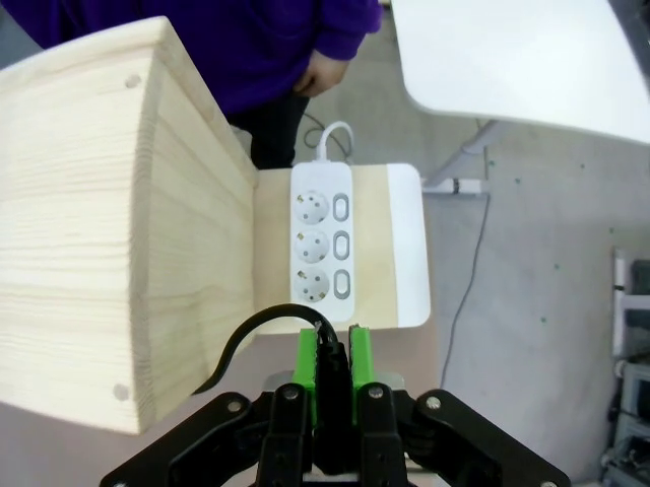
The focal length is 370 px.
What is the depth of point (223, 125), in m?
0.276
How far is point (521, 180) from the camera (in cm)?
142.7
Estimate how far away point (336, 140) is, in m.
1.377
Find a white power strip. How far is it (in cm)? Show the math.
Position in the image: (321, 254)
Edge pixels: (290, 241), (353, 241)
Size in the image = 353 − 290 = 63 px
True size ≈ 6.8 cm
Distance = focal length × true size ÷ size in the image = 370 × 6.8 ÷ 63 = 39.9 cm
